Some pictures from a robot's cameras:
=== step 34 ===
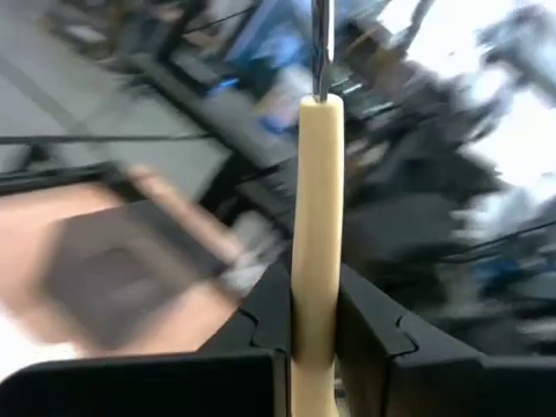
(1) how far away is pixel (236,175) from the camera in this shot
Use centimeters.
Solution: 97 centimeters.
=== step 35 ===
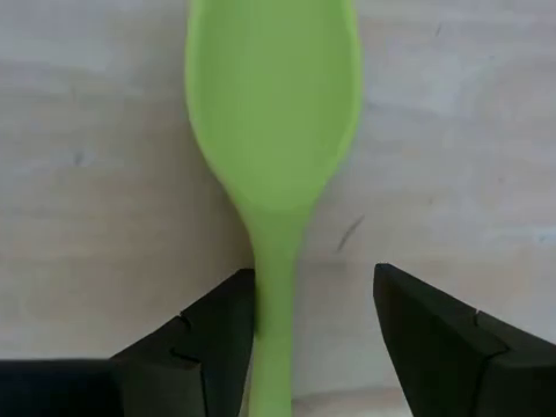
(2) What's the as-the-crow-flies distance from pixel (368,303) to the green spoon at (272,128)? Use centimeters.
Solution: 5 centimeters.
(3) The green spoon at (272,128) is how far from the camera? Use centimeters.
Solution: 9 centimeters.
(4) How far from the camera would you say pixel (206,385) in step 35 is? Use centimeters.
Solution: 6 centimeters.
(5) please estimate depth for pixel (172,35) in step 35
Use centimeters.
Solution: 8 centimeters.
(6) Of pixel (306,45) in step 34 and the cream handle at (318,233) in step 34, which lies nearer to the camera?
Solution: The cream handle at (318,233) in step 34.
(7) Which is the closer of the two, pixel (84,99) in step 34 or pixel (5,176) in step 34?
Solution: Pixel (5,176) in step 34.
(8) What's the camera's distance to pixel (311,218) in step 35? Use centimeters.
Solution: 9 centimeters.
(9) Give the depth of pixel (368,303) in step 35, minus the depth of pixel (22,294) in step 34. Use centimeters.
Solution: -29 centimeters.
